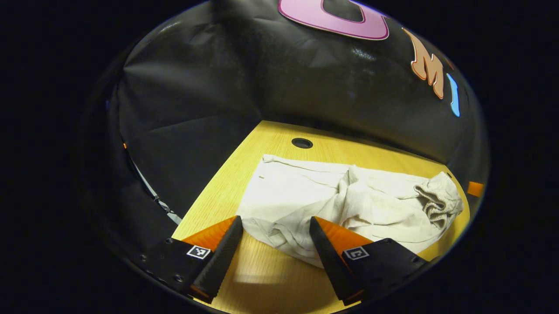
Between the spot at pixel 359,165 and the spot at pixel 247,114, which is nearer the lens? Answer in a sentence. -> Looking at the spot at pixel 247,114 and the spot at pixel 359,165, the camera sits closer to the spot at pixel 359,165.
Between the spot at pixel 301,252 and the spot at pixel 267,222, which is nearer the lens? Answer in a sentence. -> Looking at the spot at pixel 267,222 and the spot at pixel 301,252, the camera sits closer to the spot at pixel 301,252.
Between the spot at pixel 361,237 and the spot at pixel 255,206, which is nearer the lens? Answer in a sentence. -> Looking at the spot at pixel 255,206 and the spot at pixel 361,237, the camera sits closer to the spot at pixel 361,237.
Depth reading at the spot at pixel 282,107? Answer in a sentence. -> The distance between the lens and the spot at pixel 282,107 is 370 mm.
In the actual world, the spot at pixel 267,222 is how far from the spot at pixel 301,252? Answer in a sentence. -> The Euclidean distance from the spot at pixel 267,222 to the spot at pixel 301,252 measures 58 mm.
